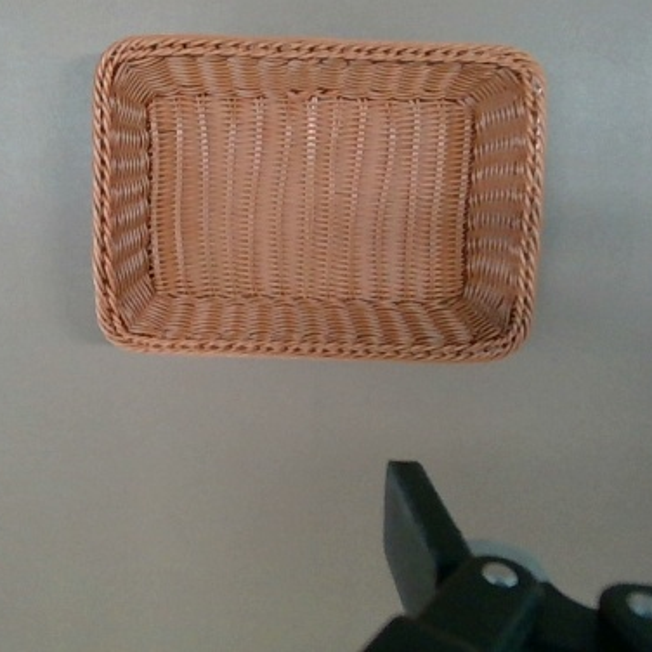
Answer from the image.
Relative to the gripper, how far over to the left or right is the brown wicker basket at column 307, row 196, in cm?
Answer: right: 7.5 cm
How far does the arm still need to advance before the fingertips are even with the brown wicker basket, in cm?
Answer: 41.9 cm
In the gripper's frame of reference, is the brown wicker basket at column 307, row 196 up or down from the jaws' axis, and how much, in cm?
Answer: up: 6.6 cm
